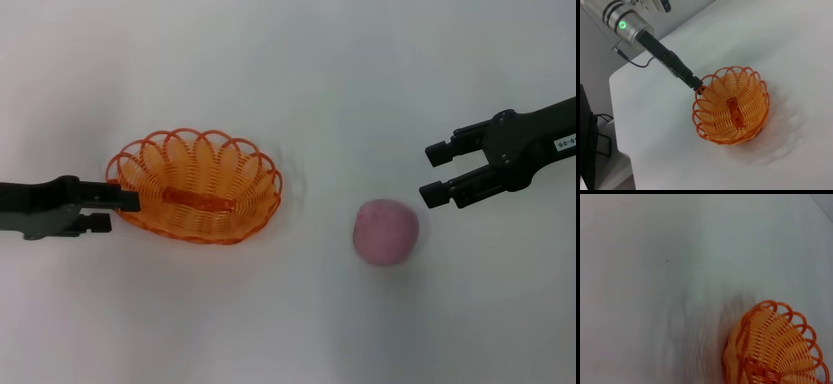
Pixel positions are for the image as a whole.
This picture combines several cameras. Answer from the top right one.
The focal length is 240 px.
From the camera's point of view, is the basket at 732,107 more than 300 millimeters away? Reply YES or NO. YES
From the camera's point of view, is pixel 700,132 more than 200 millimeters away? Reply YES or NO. YES
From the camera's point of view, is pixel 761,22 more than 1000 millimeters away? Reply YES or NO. NO
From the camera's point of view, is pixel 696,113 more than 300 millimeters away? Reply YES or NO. YES
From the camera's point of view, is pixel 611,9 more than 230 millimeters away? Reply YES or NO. YES
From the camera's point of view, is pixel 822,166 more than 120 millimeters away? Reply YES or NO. YES
